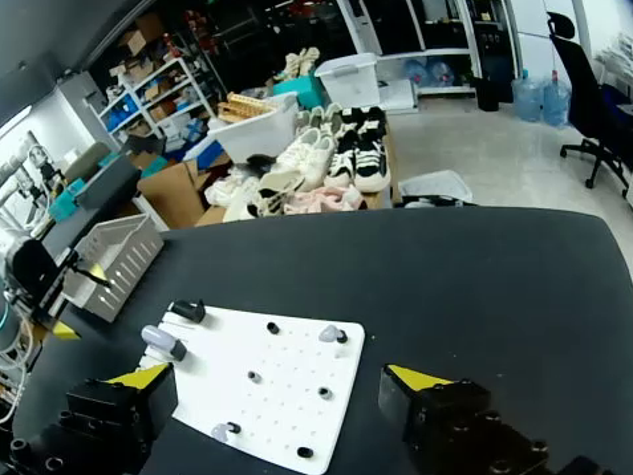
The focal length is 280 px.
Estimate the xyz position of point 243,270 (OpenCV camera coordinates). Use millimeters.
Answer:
(-109, 48, 408)

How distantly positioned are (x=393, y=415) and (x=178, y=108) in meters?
4.185

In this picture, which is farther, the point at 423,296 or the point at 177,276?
the point at 177,276

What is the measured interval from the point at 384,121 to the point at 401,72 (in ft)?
6.960

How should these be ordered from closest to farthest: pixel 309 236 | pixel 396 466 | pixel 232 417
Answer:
pixel 396 466 → pixel 232 417 → pixel 309 236

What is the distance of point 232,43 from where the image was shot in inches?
119.61

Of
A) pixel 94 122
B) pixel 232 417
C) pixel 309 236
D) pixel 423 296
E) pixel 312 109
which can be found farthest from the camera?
pixel 94 122

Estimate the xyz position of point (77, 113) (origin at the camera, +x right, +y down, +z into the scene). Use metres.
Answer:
(-4.019, -2.368, 3.209)

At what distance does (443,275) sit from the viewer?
0.297 meters

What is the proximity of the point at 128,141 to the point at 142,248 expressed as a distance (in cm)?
446.1

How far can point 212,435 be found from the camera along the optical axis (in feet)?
0.668

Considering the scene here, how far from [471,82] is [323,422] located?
10.344 feet

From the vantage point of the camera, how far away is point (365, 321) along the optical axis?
0.288 meters

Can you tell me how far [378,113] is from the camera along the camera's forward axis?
3.681ft

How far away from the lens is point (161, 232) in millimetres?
600

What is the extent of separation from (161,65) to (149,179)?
2.452m

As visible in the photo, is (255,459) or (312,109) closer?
(255,459)

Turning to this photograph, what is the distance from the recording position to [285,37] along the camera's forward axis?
2894mm

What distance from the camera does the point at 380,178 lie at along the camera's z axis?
83.0cm

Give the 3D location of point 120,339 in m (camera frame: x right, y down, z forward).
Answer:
(-0.342, 0.174, 0.379)

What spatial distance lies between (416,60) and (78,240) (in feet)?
10.550

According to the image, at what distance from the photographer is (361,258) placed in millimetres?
354

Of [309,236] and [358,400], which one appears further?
[309,236]
